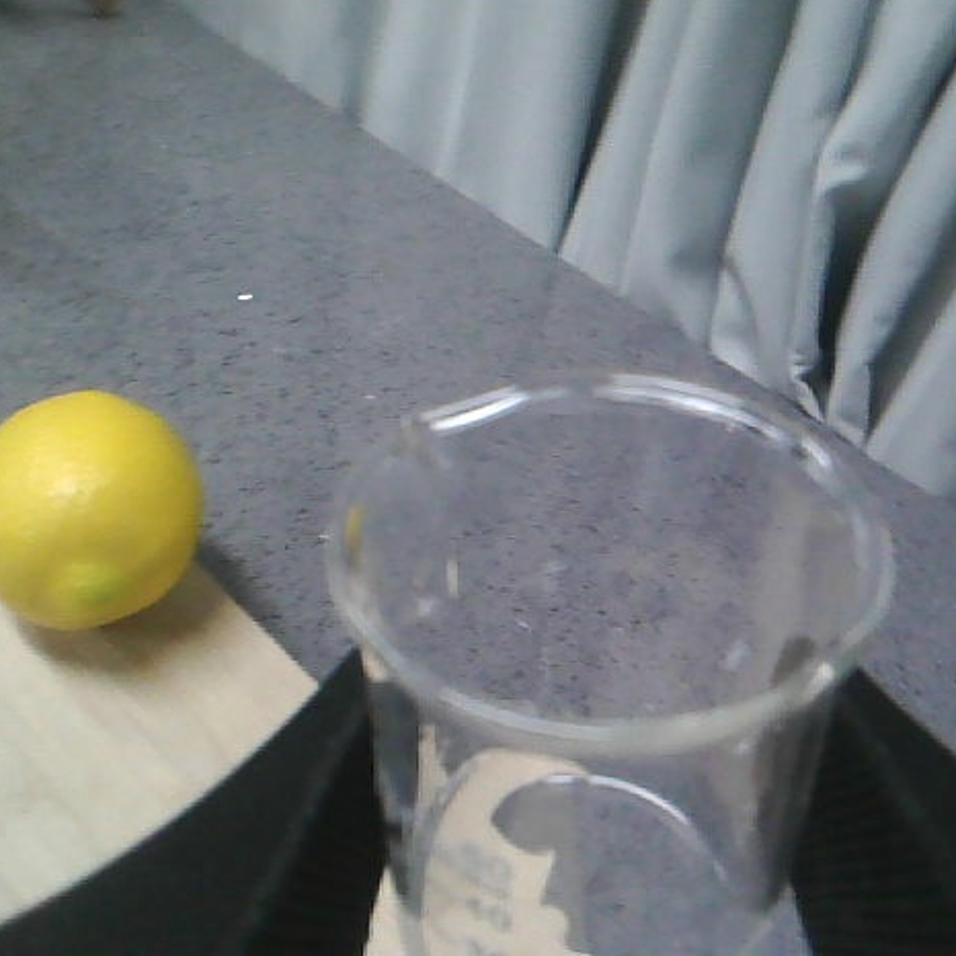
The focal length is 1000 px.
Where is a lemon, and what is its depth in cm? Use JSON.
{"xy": [83, 505], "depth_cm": 27.9}
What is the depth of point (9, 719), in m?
0.290
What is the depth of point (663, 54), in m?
0.528
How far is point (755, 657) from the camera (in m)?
0.111
